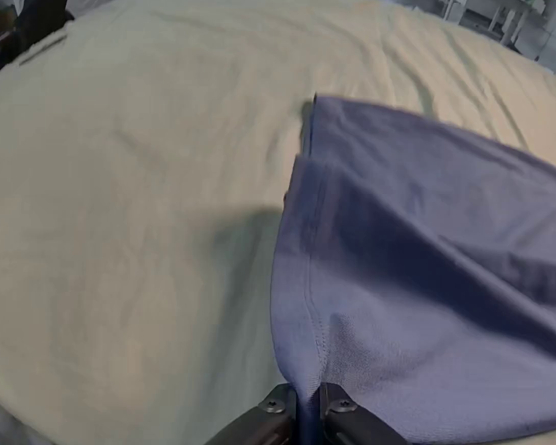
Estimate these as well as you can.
Query: Is the separation between the spot at pixel column 454, row 108 and the camera under 10 centimetres? Answer yes or no.
Result: no
Query: dist the spot at pixel column 533, row 211 to the spot at pixel column 185, row 429 (cm)? Use a full sentence.
Result: Going straight from the spot at pixel column 533, row 211 to the spot at pixel column 185, row 429 covers 33.8 centimetres.
Query: Which of the two, the spot at pixel column 156, row 133 or the spot at pixel column 185, row 429, is further from the camera? Use a full sentence.
Result: Comparing the spot at pixel column 185, row 429 and the spot at pixel column 156, row 133, the more distant object is the spot at pixel column 156, row 133.
Query: What's the z-distance of the spot at pixel column 501, row 174 from the camera (cm)? Use a full sentence.
Result: The estimated depth of the spot at pixel column 501, row 174 from the camera is 23.5 centimetres.
Query: What distance separates the spot at pixel column 366, row 191 from the camera (cm)? Use a full sentence.
Result: From the lens, the spot at pixel column 366, row 191 is about 19.3 centimetres away.
Query: Camera-to-spot at pixel column 57, row 188 range (cm)? Use a full sentence.
Result: The distance between the lens and the spot at pixel column 57, row 188 is 21.3 centimetres.
